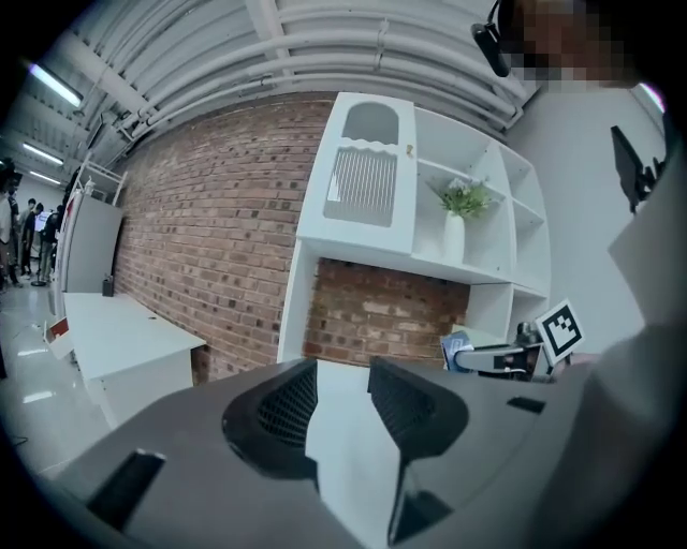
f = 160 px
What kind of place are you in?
An indoor room with a brick wall
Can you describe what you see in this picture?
Past two dark gripper fingers, I see a white shelving cabinet with a plant in a vase against a brick wall, a white table to the left, and people in the far background.
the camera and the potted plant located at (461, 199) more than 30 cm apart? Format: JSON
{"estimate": true}
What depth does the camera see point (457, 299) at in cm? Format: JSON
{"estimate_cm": 71.2}
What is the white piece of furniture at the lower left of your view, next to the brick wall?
A white table or counter
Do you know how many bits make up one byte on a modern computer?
Eight bits
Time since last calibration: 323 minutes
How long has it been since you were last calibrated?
It has been 323 minutes since my last calibration.
